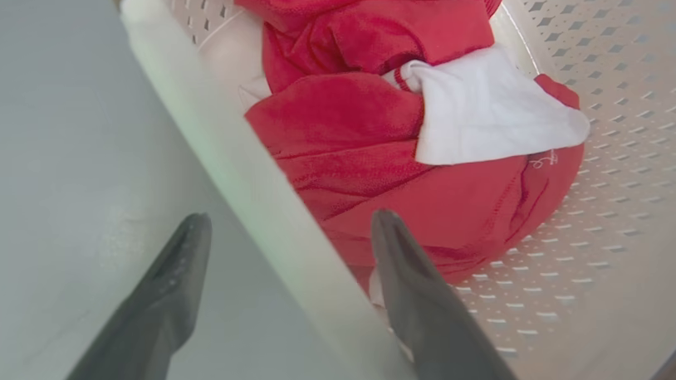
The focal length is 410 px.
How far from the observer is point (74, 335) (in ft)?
0.667

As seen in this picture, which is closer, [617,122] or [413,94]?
[413,94]

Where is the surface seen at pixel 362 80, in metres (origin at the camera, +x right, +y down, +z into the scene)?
(0.011, -0.054, 0.202)

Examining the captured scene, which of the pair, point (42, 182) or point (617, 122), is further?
point (617, 122)

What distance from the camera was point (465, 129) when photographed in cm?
21.2

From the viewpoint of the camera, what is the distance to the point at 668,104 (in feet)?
0.885

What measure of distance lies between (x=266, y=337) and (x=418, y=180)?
0.127 m

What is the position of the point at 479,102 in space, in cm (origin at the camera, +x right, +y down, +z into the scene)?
(7.1, -4.5, 21.4)

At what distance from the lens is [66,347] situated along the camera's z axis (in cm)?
20.2

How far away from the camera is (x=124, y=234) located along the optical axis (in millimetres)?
214

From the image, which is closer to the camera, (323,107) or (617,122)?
(323,107)

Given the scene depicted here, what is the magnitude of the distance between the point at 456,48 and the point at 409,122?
0.052m

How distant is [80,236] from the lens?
20.7cm

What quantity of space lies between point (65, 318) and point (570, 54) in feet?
1.231

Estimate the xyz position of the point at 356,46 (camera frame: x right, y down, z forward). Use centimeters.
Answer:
(0.9, -7.4, 21.3)

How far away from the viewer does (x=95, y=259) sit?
20.9 centimetres

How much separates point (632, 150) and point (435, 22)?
151mm

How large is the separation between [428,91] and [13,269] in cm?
23.1

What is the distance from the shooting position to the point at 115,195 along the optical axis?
21.3 cm

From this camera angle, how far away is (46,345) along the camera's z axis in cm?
19.9

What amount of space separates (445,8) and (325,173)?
0.366ft
